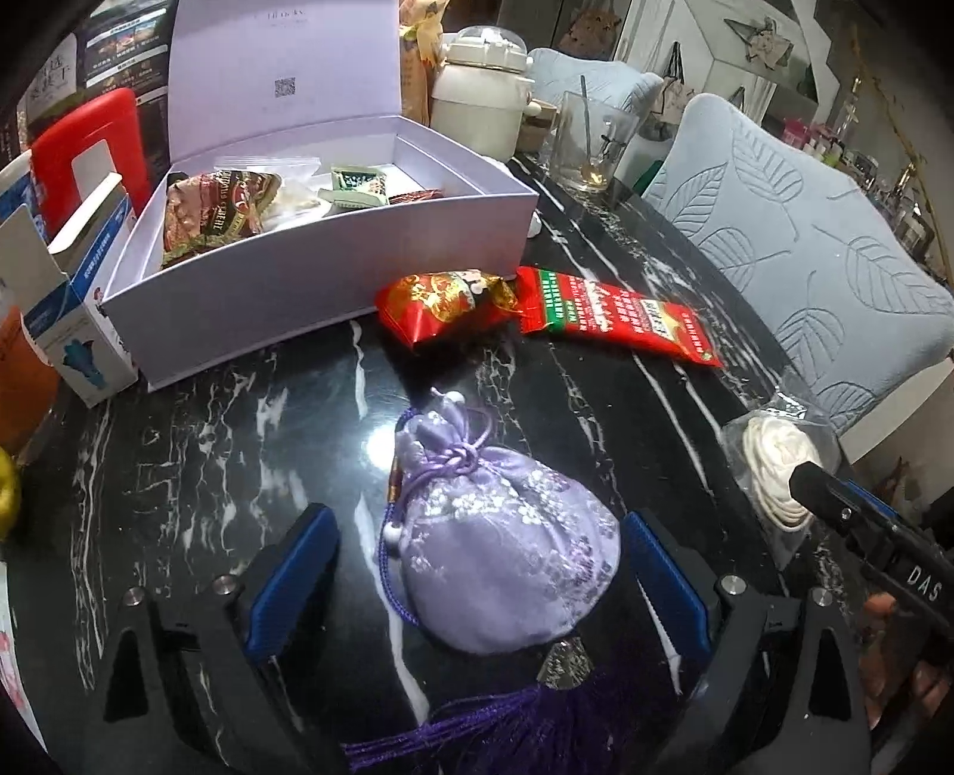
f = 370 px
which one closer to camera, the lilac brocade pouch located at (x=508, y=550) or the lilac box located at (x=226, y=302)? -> The lilac brocade pouch.
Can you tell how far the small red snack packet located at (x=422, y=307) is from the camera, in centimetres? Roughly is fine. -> 14 centimetres.
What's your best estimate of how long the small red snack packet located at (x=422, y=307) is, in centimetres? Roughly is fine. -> 6 centimetres.
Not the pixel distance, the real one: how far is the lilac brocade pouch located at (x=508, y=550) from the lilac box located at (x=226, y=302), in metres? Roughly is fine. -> 0.15 metres.
